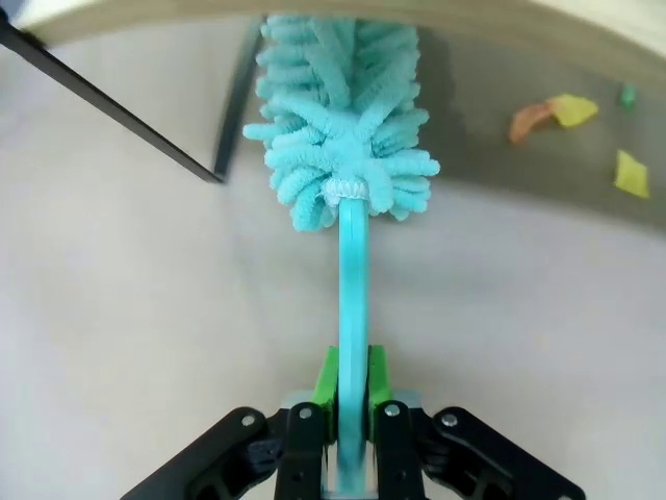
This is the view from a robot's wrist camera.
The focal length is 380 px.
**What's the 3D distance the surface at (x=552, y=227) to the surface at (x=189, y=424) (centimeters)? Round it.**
25

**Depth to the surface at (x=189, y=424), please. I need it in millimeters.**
224

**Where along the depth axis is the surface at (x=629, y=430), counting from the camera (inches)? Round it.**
6

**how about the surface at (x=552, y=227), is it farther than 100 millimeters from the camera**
Yes.

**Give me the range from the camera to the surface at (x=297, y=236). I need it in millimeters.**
215

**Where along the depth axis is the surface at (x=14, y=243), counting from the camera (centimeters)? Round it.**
29

